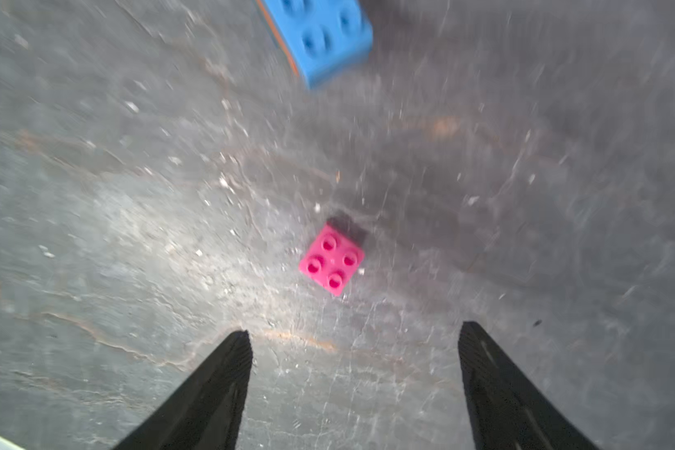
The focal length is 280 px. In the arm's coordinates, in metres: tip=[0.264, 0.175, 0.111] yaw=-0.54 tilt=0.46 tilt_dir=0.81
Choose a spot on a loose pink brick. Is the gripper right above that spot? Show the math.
Loose pink brick: at (331, 260)
Where the gripper would land: (337, 280)
Offset right in the image ≈ -0.003 m
Offset up in the image ≈ 0.011 m
Image right, in the arm's axes = (cos(yaw), sin(yaw)) = (cos(-0.54), sin(-0.54)) = (0.858, -0.514)
Image up, in the arm's axes = (-sin(yaw), cos(yaw)) = (0.514, 0.858)
Move = offset right × image right + offset up × image up = -0.003 × (0.858, -0.514) + 0.011 × (0.514, 0.858) = (0.003, 0.011) m
New position = tip + move = (0.264, 0.175) + (0.003, 0.011) = (0.267, 0.186) m
Distance to move = √(0.003² + 0.011²) = 0.011 m
Lined up (within 0.02 m)? 0.011 < 0.02, so yes
